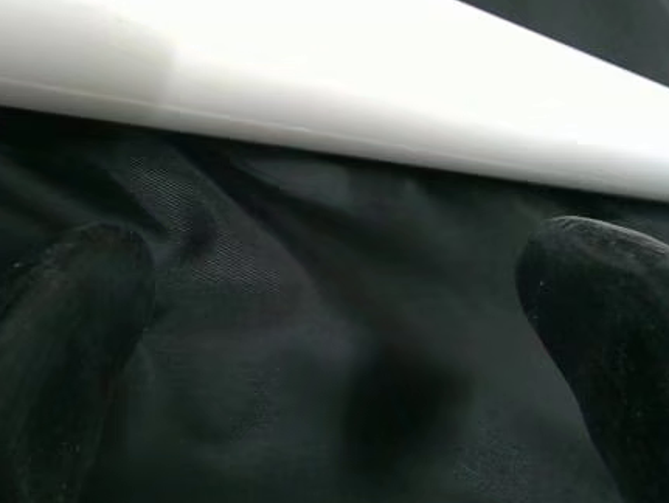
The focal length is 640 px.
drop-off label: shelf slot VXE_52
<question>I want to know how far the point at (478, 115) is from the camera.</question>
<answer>117 mm.</answer>
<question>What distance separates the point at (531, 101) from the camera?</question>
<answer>124 mm.</answer>
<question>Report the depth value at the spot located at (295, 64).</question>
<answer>96 mm.</answer>
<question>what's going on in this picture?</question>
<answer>a close-up of two dark gripper fingers in front of dark, creased material, with a smooth pale bar running across above them.</answer>
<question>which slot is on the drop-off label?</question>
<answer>slot VXE_52</answer>
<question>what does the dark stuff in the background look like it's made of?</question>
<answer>it looks like a black woven fabric, maybe something synthetic.</answer>
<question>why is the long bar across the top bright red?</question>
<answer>it's not red, it's white</answer>
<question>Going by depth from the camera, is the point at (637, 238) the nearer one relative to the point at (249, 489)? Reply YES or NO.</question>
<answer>YES.</answer>
